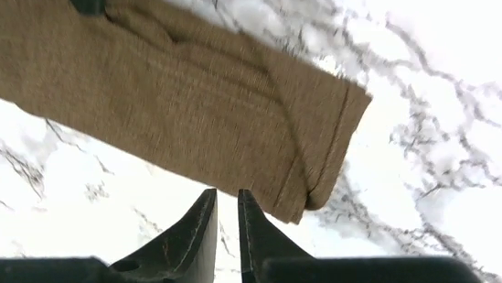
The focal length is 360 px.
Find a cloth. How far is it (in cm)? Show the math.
Pixel: (183, 92)
Edges: (105, 141), (164, 2)
Size in pixels = √((164 − 105)² + (141 − 2)²) = 151 px
True size ≈ 8.7 cm
Depth = focal length × true size / size in pixels = 360 × 8.7 / 151 = 20.7 cm
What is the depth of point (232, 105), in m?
0.202
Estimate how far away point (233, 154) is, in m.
0.210
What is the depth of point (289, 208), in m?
0.216
